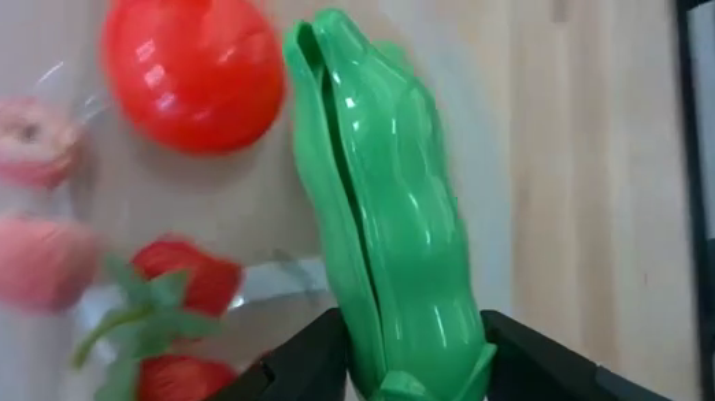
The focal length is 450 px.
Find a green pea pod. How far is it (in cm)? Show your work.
Position in the image: (391, 260)
Edges: (325, 259), (462, 225)
Apparent size = sqrt((462 - 325)^2 + (259 - 225)^2) = 141 px
Real size: about 3.1 cm
Distance = focal length * real size / apparent size = 450 * 3.1 / 141 = 9.9 cm
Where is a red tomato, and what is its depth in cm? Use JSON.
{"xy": [192, 69], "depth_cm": 13.7}
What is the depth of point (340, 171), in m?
0.09
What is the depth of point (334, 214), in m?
0.10
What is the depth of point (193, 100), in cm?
14.0
